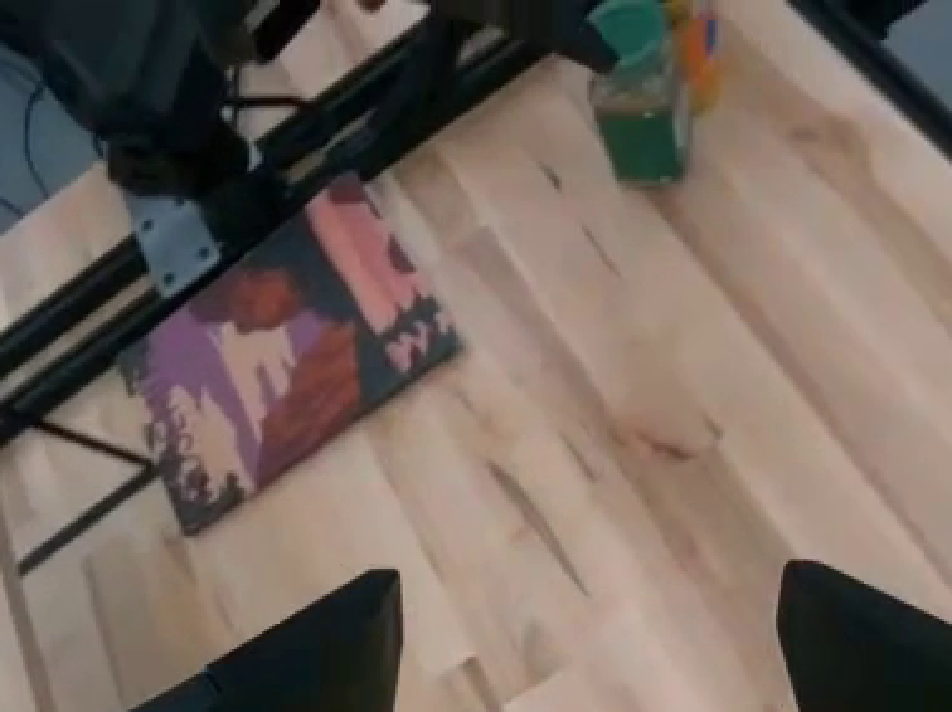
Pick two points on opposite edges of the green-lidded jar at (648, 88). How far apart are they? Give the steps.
Real span ≈ 4.9 cm
Edges: (591, 106), (683, 78)
Span in the image = sqrt((683 - 591)^2 + (106 - 78)^2) = 96 px
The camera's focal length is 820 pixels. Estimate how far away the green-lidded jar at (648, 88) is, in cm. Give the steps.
Depth = focal length * real span / span in the image = 820 * 4.9 / 96 = 41.9 cm
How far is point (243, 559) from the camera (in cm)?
50.6
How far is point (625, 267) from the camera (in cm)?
48.3
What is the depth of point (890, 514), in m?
0.400
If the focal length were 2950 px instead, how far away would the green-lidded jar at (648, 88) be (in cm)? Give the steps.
Depth = focal length * real span / span in the image = 2950 * 4.9 / 96 = 150.6 cm
